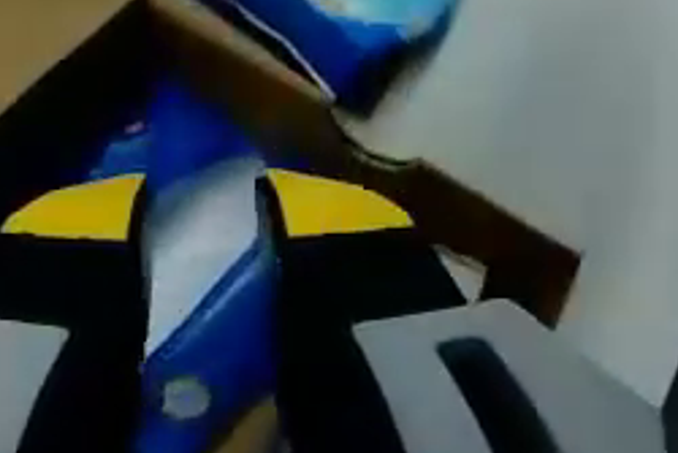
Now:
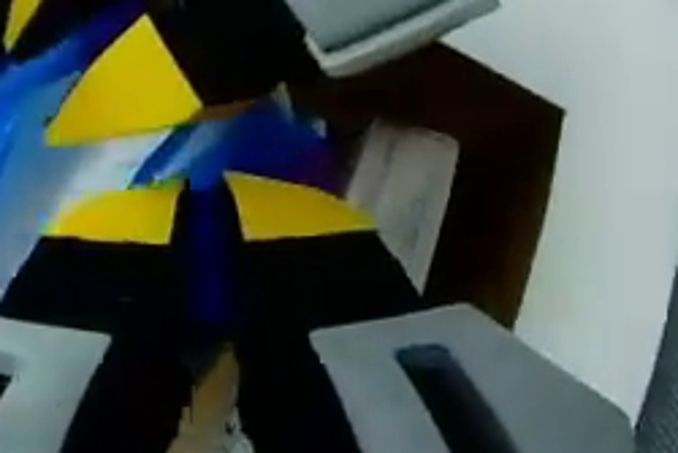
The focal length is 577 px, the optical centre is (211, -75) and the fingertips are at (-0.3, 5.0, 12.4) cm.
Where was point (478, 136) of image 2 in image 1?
[503, 262]
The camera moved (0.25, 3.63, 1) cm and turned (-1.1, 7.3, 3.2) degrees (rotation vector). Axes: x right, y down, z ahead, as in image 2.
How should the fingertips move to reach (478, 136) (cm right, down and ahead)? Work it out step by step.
In image 1: (503, 262)
Lens distortion: too large to triangulate
Estimated depth ~ 13.3 cm
Right of the camera ~ 7.1 cm
Down from the camera ~ 5.6 cm
From the fingertips = (right, down, depth) - fingertips = (7.1, 5.6, 13.3) - (-0.3, 5.0, 12.4) = (7.4, 0.6, 0.9) cm
If I closed now, would that point be between the fingertips? no
